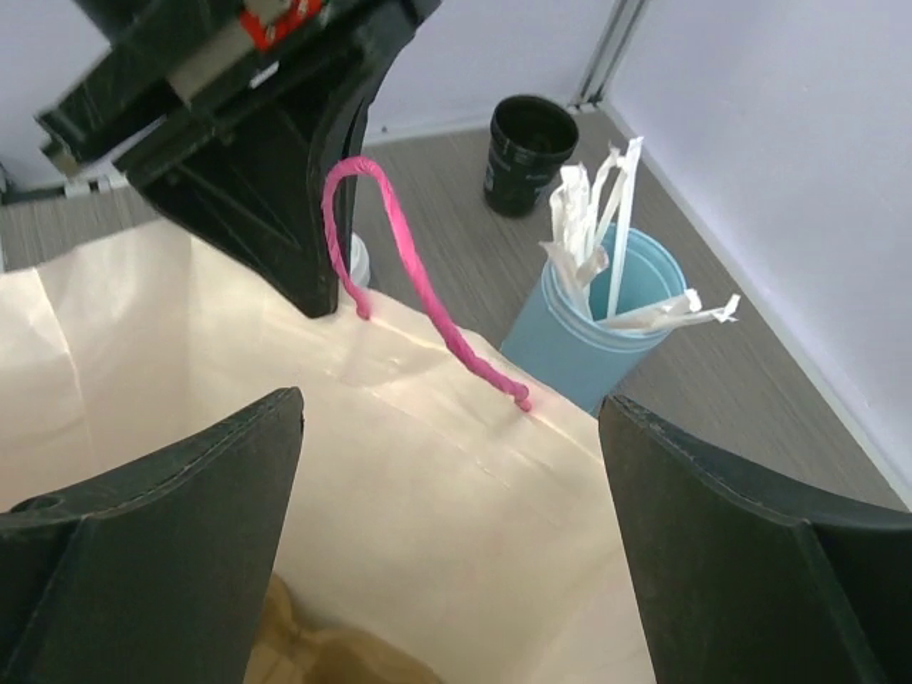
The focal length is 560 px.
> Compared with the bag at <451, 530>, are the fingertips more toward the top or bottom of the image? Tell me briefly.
The fingertips are closer to the top edge than the bag at <451, 530>.
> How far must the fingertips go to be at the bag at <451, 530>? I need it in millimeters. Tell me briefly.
The bag at <451, 530> lies roughly 128 millimeters from the fingertips.
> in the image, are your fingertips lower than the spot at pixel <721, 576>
No.
